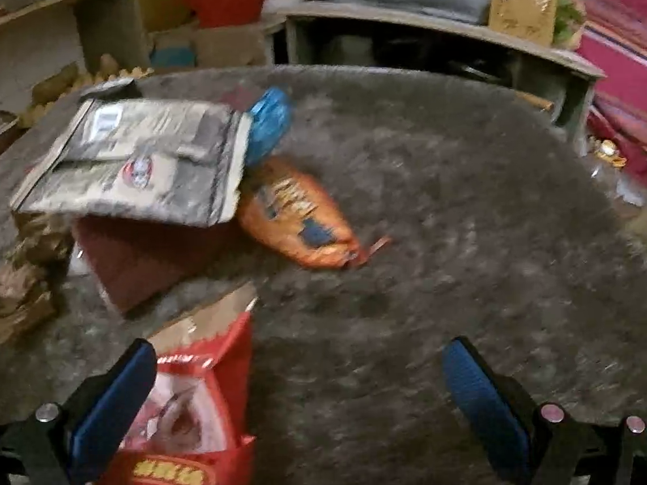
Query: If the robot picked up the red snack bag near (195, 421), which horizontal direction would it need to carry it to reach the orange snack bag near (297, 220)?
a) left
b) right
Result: b) right
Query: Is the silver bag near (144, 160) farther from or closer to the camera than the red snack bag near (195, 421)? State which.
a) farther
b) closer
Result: a) farther
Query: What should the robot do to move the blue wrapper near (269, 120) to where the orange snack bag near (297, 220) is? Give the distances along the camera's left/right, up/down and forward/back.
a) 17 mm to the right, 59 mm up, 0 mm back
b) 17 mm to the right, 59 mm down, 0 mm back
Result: b) 17 mm to the right, 59 mm down, 0 mm back
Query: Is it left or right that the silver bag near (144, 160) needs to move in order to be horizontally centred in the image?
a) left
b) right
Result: b) right
